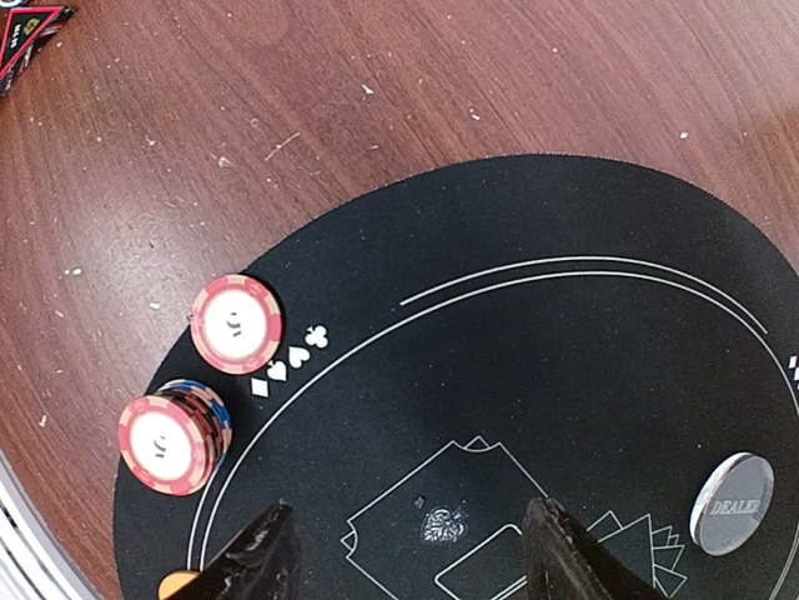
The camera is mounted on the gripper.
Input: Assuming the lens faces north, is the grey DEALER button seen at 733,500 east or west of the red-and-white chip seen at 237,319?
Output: East
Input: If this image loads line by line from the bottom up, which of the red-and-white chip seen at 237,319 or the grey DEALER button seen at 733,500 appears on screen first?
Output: The grey DEALER button
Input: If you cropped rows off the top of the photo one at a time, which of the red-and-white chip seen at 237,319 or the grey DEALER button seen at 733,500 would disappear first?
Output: The red-and-white chip
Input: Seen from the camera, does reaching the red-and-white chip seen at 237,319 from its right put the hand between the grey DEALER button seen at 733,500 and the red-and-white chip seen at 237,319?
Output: Yes
